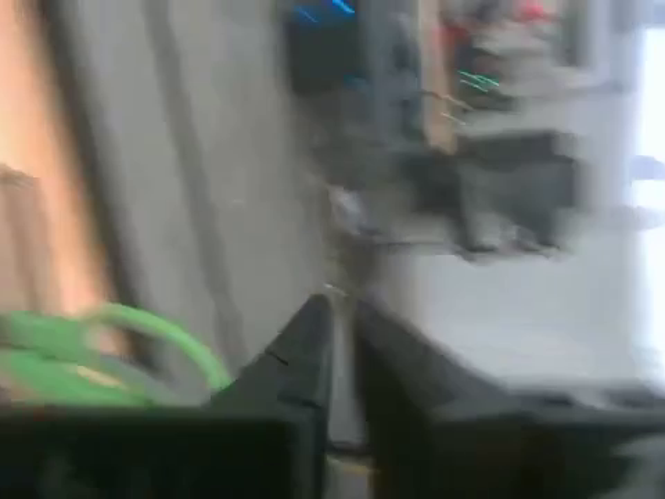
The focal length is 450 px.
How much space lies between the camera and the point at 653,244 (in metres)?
3.40

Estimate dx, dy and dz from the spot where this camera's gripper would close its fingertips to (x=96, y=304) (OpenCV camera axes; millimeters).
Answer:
(-179, 22, 214)

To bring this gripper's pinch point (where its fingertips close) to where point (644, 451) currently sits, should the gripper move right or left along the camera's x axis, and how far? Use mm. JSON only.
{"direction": "right", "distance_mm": 22}

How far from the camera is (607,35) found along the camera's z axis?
3053 millimetres

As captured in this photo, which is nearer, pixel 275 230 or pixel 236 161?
pixel 236 161

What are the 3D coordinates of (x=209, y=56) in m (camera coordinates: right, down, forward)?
(-0.521, -0.820, 1.875)

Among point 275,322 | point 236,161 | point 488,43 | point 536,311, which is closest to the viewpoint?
point 236,161

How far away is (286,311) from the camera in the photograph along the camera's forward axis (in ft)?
8.14

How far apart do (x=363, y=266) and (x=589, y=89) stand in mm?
1975

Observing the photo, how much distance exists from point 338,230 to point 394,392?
3.11 metres

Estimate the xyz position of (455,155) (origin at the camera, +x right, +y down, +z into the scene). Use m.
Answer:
(0.774, -0.595, 2.930)

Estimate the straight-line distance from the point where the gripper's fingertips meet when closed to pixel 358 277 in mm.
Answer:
3281

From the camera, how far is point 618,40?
306.6cm

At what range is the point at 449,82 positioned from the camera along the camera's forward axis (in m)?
3.08

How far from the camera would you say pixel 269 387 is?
6.3 cm

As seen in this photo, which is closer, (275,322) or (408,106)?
(275,322)

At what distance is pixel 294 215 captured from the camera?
2.62 m

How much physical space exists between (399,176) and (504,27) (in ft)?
4.06

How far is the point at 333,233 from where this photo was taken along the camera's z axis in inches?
124.68

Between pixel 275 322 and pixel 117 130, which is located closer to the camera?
pixel 117 130

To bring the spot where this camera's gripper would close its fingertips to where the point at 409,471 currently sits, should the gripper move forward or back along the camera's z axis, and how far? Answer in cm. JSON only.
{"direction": "back", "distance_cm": 4.2}

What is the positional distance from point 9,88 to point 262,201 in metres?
2.03

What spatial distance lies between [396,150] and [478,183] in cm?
56.0

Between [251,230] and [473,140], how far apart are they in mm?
1627

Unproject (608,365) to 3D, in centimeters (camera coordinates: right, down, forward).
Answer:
(222.3, 93.4, 378.1)

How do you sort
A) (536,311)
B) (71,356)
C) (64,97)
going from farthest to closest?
(536,311) > (64,97) > (71,356)

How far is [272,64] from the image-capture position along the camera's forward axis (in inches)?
95.37
